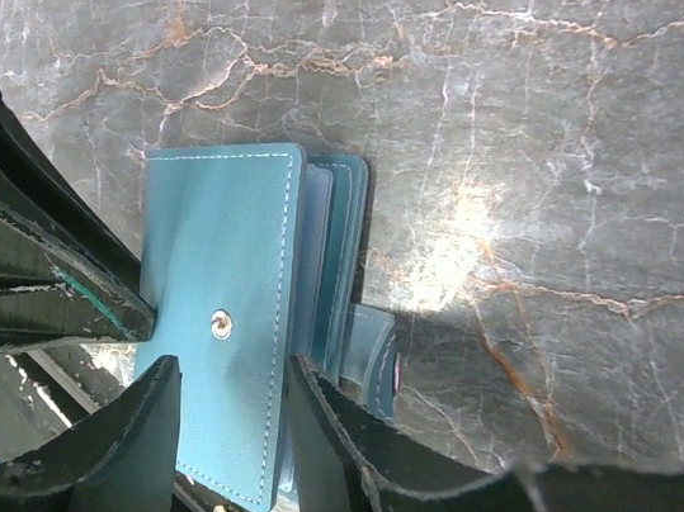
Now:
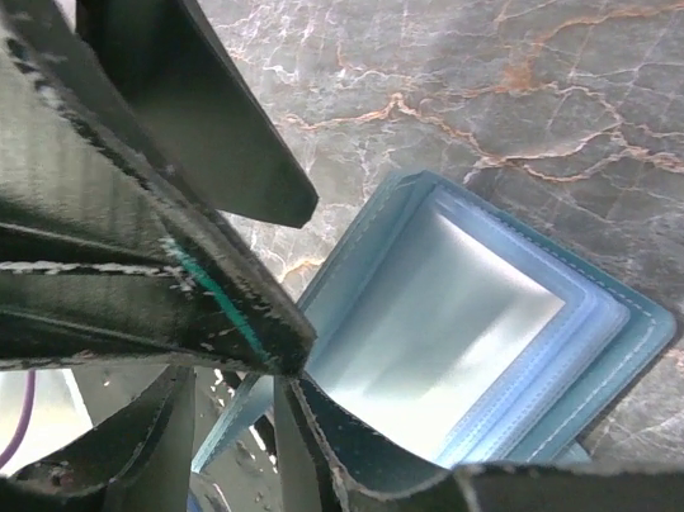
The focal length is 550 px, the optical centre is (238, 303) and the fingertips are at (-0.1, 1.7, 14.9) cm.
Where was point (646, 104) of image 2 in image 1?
[258, 29]
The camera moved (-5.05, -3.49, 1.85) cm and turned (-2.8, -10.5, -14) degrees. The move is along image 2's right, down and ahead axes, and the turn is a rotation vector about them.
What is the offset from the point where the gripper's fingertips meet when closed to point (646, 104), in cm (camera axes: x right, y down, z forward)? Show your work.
In image 1: (258, 29)
Lens distortion: small
Corrected for the turn = (258, 29) rotated by (2.8, 10.5, 14) degrees = (436, 11)
Shift in x = 436 - 646 = -210 px
Pixels from centre = 436 - 238 = 198 px
Depth = (focal length · move right - pixels from centre · move ahead) / shift = (550 · (-5.05) - 198 · 1.85) / (-210) = (-2777.5 - 366.3) / (-210) = -3143.8 / (-210) = 15.0 cm
Right of the camera ≈ 11.3 cm
Down from the camera ≈ -5.5 cm
Offset = (right, down, depth) - fingertips = (11.3, -5.5, 15.0) - (-0.1, 1.7, 14.9) = (11.4, -7.2, 0.1) cm
Would the fingertips close on that exact spot? no
